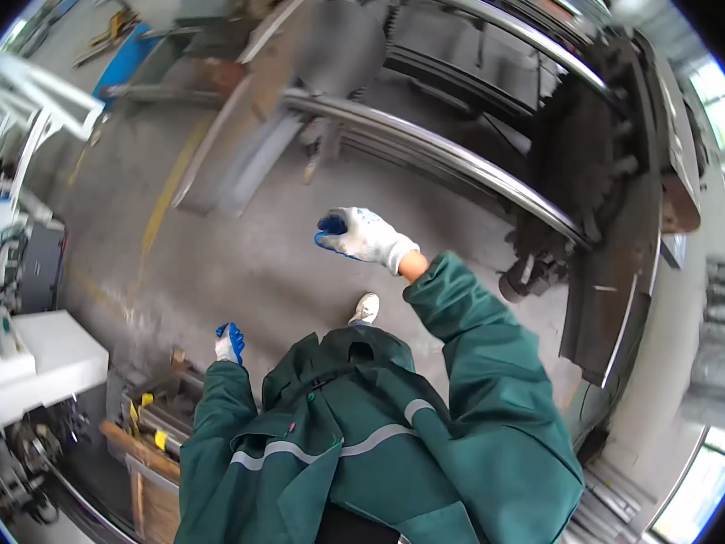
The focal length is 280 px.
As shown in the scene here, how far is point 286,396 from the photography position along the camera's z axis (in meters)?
0.493

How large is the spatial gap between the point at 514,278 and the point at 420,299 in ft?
3.103

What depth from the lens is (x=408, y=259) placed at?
38.5 cm

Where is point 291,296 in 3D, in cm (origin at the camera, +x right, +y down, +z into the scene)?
(-34.4, 11.8, 132.6)

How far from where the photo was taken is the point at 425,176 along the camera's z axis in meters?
1.243

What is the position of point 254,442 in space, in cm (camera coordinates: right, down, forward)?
(-13.8, 21.9, 29.1)

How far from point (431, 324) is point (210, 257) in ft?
4.104

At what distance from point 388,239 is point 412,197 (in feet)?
3.257

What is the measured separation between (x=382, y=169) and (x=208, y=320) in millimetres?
1174

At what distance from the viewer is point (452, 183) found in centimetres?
120.3

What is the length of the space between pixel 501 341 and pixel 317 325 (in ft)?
3.674

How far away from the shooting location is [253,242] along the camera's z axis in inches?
51.35

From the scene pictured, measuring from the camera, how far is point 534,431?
7.02 inches

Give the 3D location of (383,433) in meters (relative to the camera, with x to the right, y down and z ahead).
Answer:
(0.025, 0.175, 0.267)

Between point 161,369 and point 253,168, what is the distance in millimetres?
1366

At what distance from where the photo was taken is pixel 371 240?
1.269ft

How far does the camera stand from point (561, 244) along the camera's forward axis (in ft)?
2.368

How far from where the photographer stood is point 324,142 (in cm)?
79.5
